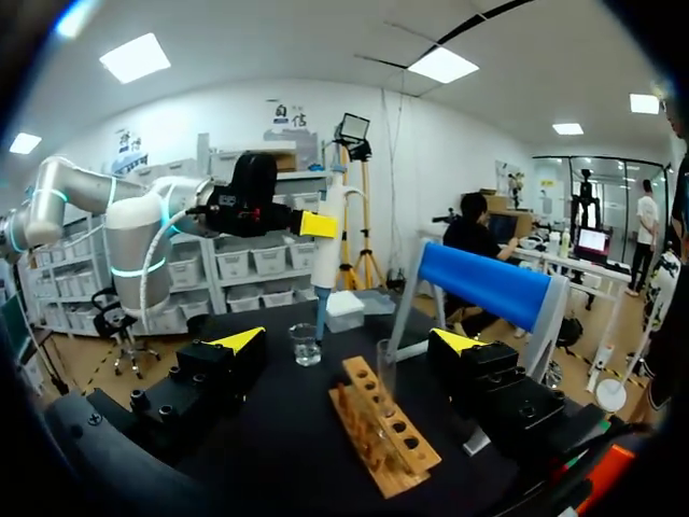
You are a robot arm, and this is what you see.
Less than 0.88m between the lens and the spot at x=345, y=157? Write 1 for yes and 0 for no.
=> 0
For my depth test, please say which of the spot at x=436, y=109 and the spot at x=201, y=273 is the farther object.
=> the spot at x=436, y=109
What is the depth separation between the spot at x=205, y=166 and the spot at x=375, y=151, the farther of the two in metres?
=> ~1.04m
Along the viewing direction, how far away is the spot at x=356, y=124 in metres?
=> ~1.67m
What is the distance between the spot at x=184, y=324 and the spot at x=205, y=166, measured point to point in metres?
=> ~1.42m
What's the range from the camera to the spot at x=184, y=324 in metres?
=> ~1.62m
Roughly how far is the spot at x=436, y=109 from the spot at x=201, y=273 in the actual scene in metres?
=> ~3.65m
